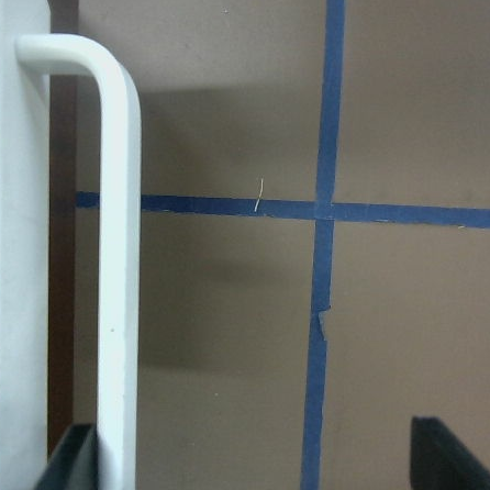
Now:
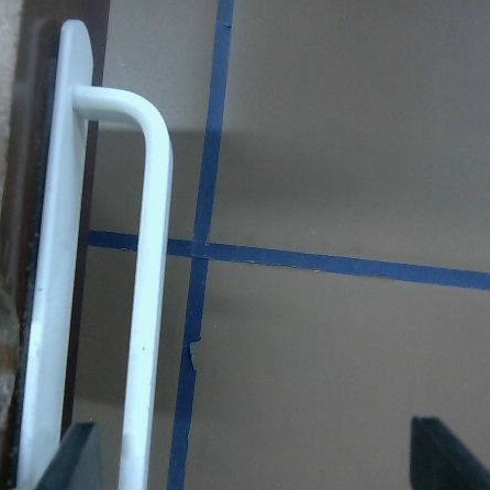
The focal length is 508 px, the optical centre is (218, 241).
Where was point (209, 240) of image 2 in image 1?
[334, 199]
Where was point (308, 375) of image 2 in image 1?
[454, 342]
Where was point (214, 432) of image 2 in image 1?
[351, 405]
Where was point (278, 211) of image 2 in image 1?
[412, 162]
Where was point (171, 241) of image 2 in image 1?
[290, 203]
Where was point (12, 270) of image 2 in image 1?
moved
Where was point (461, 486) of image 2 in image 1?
on the gripper
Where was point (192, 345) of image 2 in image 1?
[321, 314]
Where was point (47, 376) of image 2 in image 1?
moved
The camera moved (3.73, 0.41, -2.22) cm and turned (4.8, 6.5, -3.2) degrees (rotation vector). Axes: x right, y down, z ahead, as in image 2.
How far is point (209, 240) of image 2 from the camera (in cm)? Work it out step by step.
In image 1: (334, 199)
Lens distortion: small
Without the rotation = (334, 199) rotated by (-4.8, -6.5, 3.2) degrees = (275, 247)
Disparity in x = 275 - 209 = 66 px
Pixels from centre = 275 - 218 = 57 px
Depth = (focal length · move right - pixels from centre · move ahead) / disparity = (508 · 3.73 - 57 · (-2.22)) / 66 = (1894.84 - (-126.54)) / 66 = 2021.38 / 66 = 30.6 cm
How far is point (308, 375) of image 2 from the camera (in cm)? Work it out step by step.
In image 1: (454, 342)
Lens distortion: small
Without the rotation = (454, 342) rotated by (-4.8, -6.5, 3.2) degrees = (384, 393)
Disparity in x = 384 - 308 = 76 px
Pixels from centre = 384 - 218 = 166 px
Depth = (focal length · move right - pixels from centre · move ahead) / disparity = (508 · 3.73 - 166 · (-2.22)) / 76 = (1894.84 - (-368.52)) / 76 = 2263.36 / 76 = 29.8 cm
